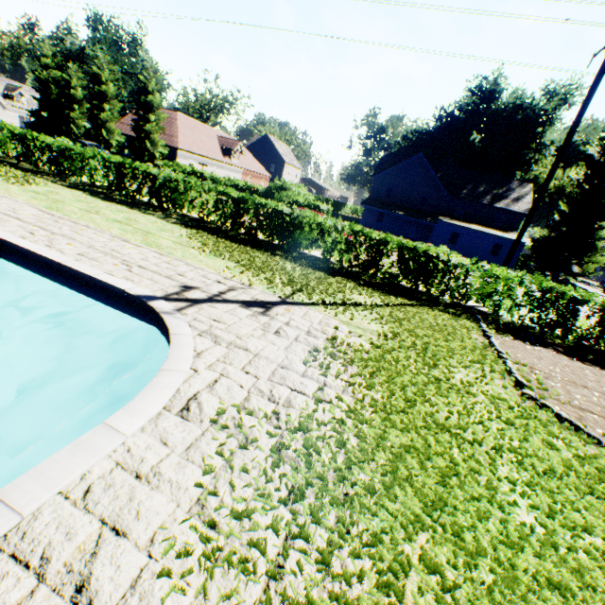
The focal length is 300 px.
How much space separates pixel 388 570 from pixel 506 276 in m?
10.4

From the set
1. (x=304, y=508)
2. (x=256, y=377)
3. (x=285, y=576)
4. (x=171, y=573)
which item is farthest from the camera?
(x=256, y=377)

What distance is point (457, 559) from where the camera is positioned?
102 inches

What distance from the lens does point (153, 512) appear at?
231 cm

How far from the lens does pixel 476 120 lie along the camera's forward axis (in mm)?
50969

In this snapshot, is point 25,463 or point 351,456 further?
point 25,463

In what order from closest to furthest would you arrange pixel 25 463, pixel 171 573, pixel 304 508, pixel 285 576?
pixel 171 573 < pixel 285 576 < pixel 304 508 < pixel 25 463

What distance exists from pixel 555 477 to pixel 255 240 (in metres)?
11.6

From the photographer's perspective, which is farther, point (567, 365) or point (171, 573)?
point (567, 365)

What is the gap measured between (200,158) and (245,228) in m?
32.9

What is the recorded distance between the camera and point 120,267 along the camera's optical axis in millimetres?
6664

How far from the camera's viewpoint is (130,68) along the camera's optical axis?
38781mm

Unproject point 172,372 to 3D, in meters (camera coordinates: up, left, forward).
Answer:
(-0.88, 1.63, 3.79)

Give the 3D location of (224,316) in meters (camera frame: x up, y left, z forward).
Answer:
(-0.26, 1.47, 5.72)

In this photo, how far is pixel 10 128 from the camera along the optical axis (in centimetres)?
1584

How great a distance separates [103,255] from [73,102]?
42284 millimetres

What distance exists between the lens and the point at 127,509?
2287 mm

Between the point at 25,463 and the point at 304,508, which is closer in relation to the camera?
the point at 304,508

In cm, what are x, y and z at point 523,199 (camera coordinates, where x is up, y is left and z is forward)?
(1372, -2953, 4047)

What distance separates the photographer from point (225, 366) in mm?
4270

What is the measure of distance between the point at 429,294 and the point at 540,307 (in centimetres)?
346

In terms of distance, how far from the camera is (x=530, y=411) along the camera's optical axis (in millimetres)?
5285

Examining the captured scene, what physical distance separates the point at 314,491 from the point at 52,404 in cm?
668
